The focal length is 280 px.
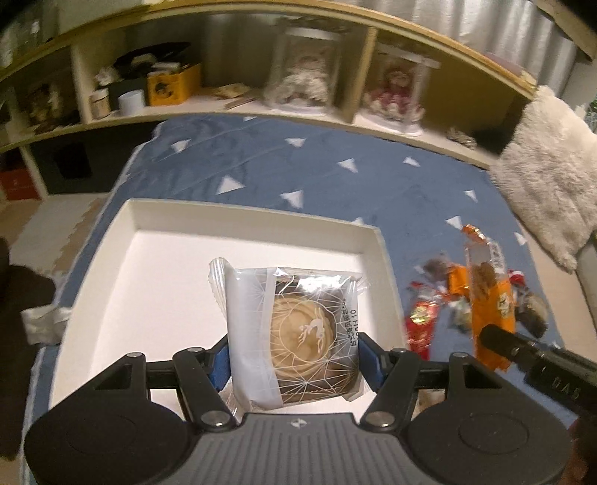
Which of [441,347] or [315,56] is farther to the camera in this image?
[315,56]

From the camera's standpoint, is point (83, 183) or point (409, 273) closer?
point (409, 273)

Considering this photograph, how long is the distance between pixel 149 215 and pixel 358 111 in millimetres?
572

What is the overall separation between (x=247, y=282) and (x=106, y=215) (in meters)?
0.339

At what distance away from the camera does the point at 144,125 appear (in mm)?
553

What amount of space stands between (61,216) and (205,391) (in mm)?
939

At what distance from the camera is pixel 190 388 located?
0.074 meters

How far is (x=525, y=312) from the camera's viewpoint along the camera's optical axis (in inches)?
13.35

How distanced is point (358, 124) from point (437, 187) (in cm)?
23.3

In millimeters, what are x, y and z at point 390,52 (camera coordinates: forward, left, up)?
(452, -207, 492)

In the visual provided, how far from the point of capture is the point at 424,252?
39.7cm

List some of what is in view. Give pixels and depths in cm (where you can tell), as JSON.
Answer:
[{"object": "red packet", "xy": [419, 327], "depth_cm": 29.7}, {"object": "clear-wrapped round pastry", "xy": [298, 331]}, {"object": "wooden shelf", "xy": [261, 5]}, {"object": "white tray", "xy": [246, 220], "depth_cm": 32.2}, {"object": "yellow box", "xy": [170, 84], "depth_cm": 51.7}, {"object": "fluffy cream pillow", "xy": [549, 183]}]

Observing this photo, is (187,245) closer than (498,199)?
Yes

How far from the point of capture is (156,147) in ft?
1.415

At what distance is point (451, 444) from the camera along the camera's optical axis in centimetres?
4.6

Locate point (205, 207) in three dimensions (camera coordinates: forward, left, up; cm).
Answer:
(30.4, 10.7, 7.5)

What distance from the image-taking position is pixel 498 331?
0.584 feet

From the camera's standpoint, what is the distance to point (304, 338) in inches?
5.12
